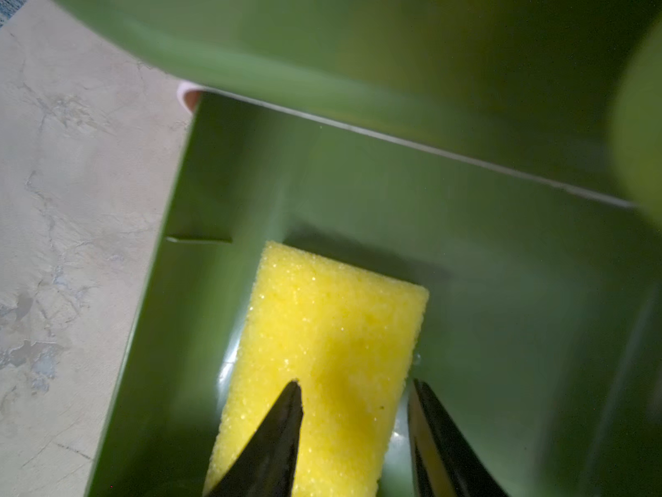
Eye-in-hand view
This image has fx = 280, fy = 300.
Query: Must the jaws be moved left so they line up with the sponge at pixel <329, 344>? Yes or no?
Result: Yes.
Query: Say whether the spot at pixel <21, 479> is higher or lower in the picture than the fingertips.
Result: In the picture, the spot at pixel <21, 479> appears lower than the fingertips.
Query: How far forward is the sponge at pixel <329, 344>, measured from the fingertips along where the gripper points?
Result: 2.4 cm forward.
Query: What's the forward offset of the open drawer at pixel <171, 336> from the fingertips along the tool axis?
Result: 2.3 cm forward.
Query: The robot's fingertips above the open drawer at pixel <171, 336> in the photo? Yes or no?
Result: No.
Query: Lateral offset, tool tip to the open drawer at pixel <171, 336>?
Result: Around 7.7 cm to the left.
